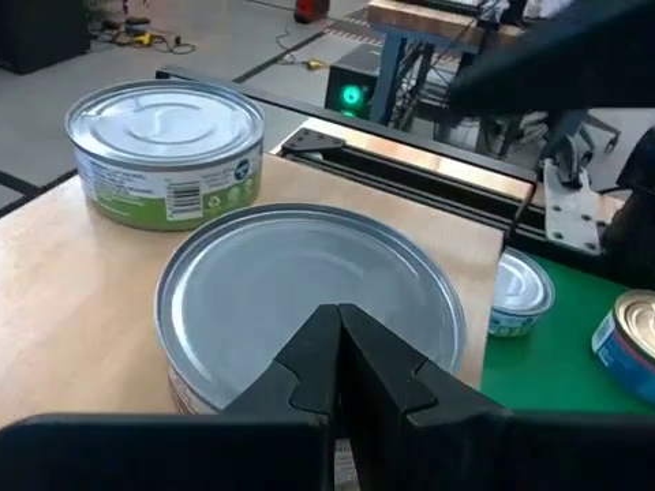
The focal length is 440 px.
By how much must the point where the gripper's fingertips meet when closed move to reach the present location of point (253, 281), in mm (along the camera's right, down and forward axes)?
(-25, -9, 19)

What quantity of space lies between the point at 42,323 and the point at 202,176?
79mm

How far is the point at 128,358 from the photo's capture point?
0.138m

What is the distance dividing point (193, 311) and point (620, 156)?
11.581 ft

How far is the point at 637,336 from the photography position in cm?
33.0

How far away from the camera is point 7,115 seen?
2.221m

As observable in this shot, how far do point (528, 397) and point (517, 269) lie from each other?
4.33 inches

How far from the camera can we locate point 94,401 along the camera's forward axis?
12.5cm

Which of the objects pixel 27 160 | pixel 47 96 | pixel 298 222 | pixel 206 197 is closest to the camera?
pixel 298 222

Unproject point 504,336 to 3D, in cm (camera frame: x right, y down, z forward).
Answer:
(14.1, 7.3, 36.1)

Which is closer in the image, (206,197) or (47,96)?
(206,197)

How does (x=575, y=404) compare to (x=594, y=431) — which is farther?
(x=575, y=404)

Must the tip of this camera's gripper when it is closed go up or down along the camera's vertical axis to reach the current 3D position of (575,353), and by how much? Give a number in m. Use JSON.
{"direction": "down", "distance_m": 0.067}

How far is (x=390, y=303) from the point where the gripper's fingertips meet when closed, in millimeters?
26

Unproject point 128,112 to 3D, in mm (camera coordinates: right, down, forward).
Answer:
(-87, -58, 188)

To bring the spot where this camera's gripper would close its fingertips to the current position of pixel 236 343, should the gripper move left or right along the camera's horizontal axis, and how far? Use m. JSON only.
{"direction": "left", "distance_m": 0.028}

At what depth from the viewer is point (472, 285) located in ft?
0.616

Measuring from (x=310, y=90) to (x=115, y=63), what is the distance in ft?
4.425

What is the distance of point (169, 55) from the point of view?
316.4 centimetres

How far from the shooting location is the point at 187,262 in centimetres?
13.0

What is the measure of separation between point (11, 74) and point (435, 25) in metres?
2.637

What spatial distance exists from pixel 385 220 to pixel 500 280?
0.198 m

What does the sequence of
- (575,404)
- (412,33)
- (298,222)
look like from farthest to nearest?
(412,33), (575,404), (298,222)

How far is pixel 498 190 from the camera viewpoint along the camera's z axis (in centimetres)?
52.9

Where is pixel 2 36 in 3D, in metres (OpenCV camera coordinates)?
(-1.922, -1.238, 2.476)

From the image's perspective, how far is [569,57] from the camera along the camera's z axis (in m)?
0.116

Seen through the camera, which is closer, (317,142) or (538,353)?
(538,353)
